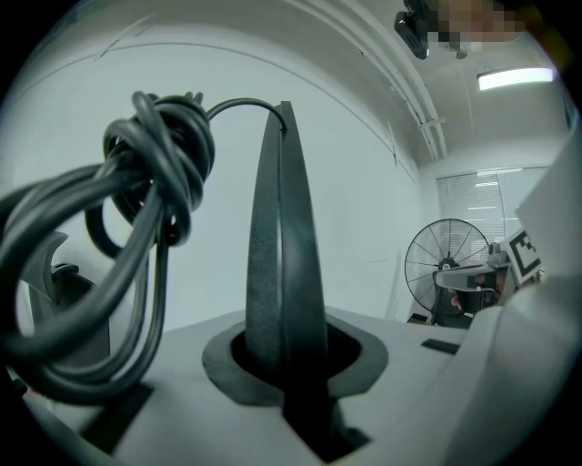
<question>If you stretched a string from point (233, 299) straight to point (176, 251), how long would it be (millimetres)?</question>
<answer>approx 217 mm</answer>
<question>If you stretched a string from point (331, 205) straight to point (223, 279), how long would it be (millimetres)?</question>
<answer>approx 510 mm</answer>
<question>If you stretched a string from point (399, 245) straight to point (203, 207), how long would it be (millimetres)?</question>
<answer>approx 1376 mm</answer>
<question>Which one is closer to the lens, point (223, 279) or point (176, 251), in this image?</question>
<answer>Point (176, 251) is nearer the lens.</answer>
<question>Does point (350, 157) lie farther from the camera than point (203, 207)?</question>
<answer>Yep.</answer>
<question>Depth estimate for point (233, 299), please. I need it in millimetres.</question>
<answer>Approximately 384 mm.</answer>
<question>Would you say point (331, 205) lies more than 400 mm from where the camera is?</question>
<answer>Yep.</answer>
